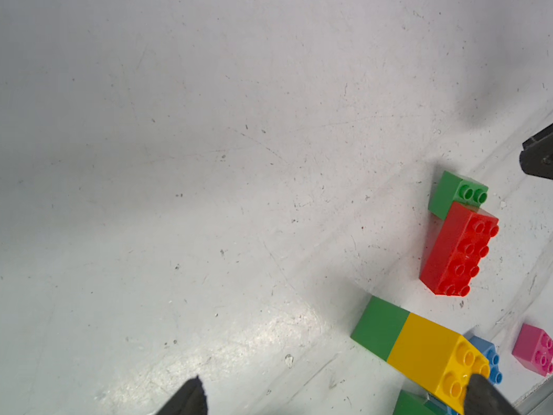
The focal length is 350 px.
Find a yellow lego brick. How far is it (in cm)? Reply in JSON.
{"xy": [435, 356], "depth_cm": 18.9}
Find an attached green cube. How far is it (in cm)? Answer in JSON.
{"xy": [382, 321], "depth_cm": 22.8}
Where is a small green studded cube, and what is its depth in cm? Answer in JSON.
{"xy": [456, 190], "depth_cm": 26.6}
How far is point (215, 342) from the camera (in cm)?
19.7
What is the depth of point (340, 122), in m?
0.23
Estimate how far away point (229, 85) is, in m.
0.20
